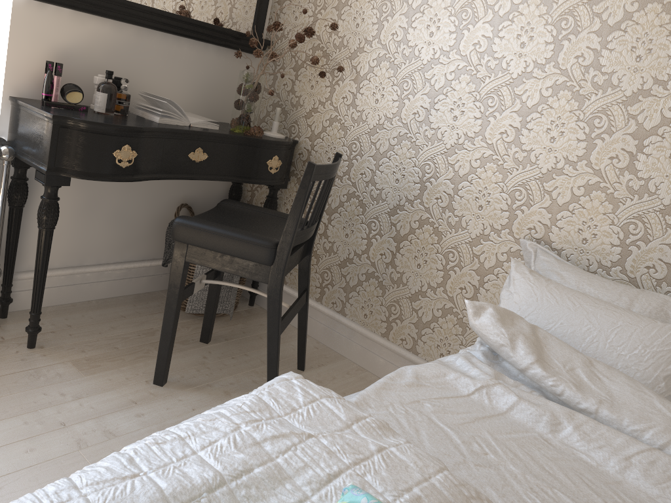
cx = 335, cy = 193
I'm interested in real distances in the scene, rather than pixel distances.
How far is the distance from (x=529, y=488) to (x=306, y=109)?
6.23 ft

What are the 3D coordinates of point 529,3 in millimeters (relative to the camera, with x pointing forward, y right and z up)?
(1950, 653, 640)

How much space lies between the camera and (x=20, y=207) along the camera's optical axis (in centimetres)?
208

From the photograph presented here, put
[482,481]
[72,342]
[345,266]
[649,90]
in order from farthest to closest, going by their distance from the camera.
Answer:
[345,266], [72,342], [649,90], [482,481]

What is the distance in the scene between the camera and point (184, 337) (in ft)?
7.59

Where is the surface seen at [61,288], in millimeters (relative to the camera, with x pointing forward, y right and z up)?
(2346, -1113, -386)

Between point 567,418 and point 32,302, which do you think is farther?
point 32,302

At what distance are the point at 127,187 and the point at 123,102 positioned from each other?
448 mm

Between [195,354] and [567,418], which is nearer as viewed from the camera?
[567,418]

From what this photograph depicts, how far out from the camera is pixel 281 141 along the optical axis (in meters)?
2.46

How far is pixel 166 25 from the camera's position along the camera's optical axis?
2354 mm

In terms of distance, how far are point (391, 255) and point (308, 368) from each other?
1.82ft

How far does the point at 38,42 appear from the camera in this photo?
6.70 feet

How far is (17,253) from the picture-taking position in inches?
86.3

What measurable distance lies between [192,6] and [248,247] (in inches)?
47.8

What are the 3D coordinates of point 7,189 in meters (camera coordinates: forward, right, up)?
(2.00, -1.14, 0.01)

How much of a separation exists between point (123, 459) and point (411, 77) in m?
1.76

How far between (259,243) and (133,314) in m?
0.95

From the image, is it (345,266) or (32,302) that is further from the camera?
(345,266)

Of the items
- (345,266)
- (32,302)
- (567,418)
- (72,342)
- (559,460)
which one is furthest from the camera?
(345,266)

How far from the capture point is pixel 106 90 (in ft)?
6.78

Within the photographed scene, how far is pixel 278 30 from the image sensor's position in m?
2.41

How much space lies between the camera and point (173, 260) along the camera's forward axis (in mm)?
1862
